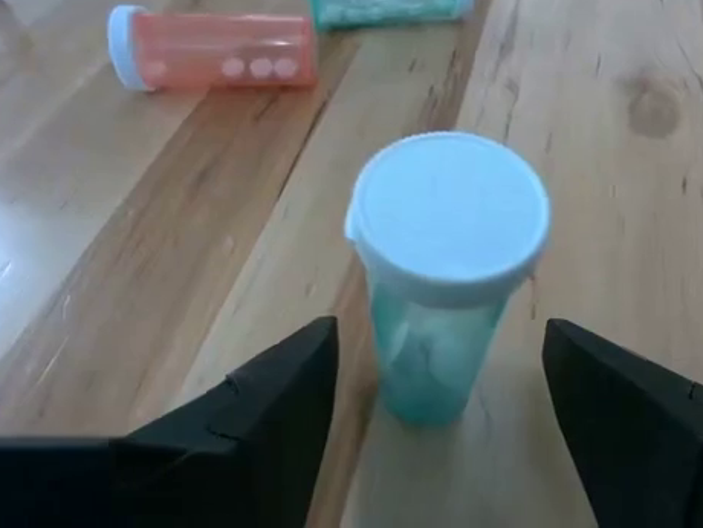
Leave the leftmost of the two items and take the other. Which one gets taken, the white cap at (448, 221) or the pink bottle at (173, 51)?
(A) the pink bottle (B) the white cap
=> (B) the white cap
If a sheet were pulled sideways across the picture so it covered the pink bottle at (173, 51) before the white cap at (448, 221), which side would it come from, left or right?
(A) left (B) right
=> (A) left
